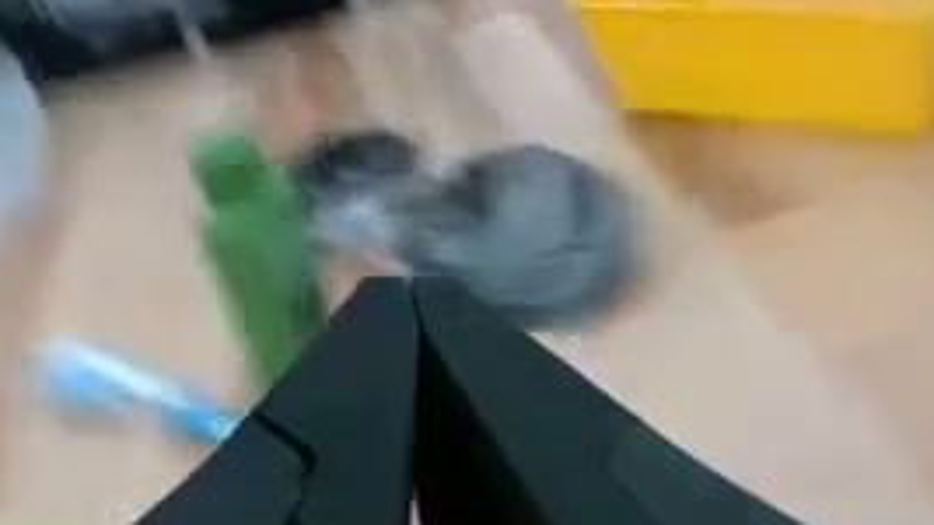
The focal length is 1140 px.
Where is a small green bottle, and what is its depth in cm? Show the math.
Pixel: (257, 246)
Edges: (210, 267), (313, 244)
Span in the image = √((313 - 210)² + (267 - 244)²) = 106 px
True span ≈ 3.3 cm
Distance from the camera = focal length × true span / span in the image = 1140 × 3.3 / 106 = 35.5 cm
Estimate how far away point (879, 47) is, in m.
0.401
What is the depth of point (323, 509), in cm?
6.2
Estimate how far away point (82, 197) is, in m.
0.586
